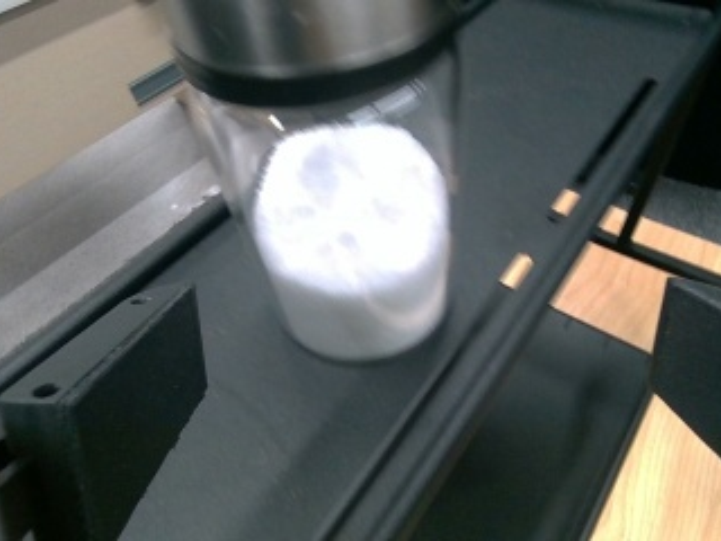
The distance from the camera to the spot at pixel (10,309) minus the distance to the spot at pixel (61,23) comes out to 28.5 cm.
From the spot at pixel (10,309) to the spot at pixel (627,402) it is 154.7 cm.
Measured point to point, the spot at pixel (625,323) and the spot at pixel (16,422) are 49.8 cm apart.
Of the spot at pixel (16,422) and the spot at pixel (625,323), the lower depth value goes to the spot at pixel (16,422).
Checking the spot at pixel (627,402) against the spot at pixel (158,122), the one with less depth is the spot at pixel (627,402).
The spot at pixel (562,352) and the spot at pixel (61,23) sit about 123.7 cm from each other.
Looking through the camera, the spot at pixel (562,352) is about 44.7 cm away.
